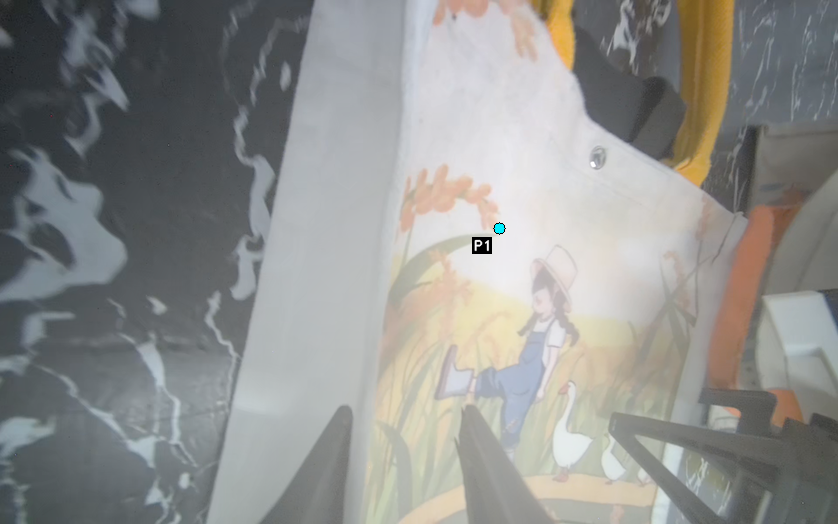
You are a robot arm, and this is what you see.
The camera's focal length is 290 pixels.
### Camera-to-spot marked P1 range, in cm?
around 13.5 cm

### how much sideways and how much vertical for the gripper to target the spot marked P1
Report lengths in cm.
4.1 cm to the right and 3.8 cm up

